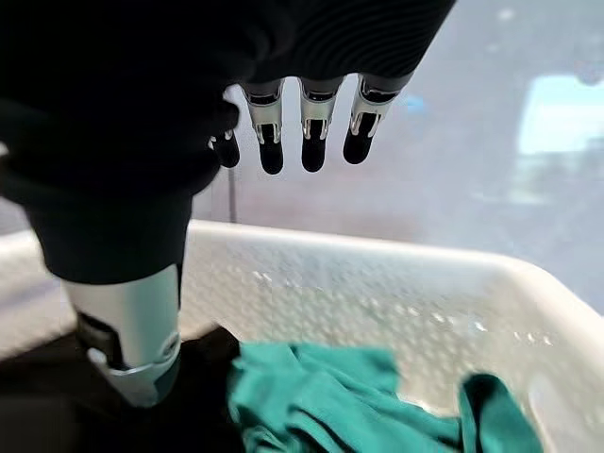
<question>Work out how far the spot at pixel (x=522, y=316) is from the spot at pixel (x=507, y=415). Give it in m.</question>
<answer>0.079 meters</answer>
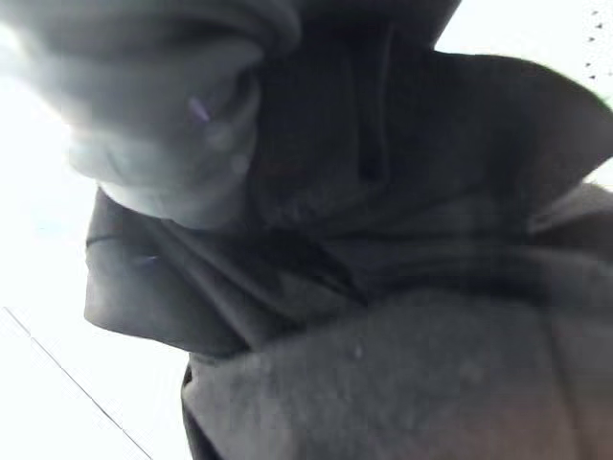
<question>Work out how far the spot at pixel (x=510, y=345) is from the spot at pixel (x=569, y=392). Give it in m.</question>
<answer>0.016 meters</answer>
